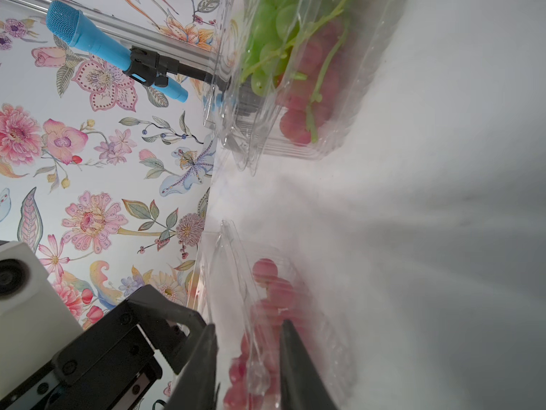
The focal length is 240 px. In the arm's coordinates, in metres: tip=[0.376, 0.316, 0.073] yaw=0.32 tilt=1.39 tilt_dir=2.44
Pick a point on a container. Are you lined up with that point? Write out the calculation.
Container: pixel (294, 63)
Where the gripper would land if lowered vertically: (366, 346)
Error right in the picture ≈ 0.042 m (measured in the arm's xy plane; from this camera angle, the point appears left of the landing spot)
Error up in the picture ≈ 0.117 m
Picture right, in the arm's axes = (cos(yaw), sin(yaw)) = (cos(0.32), sin(0.32)) = (0.949, 0.315)
Picture up, in the arm's axes = (-sin(yaw), cos(yaw)) = (-0.315, 0.949)
Move = error right * picture right + error up * picture up = 0.042 * (0.949, 0.315) + 0.117 * (-0.315, 0.949) = (0.003, 0.124) m
Goal = tip + move = (0.376, 0.316) + (0.003, 0.124) = (0.379, 0.440) m
Distance to move = sqrt(0.003^2 + 0.124^2) = 0.124 m
Lined up (within 0.02 m)? 0.124 >= 0.02, so no
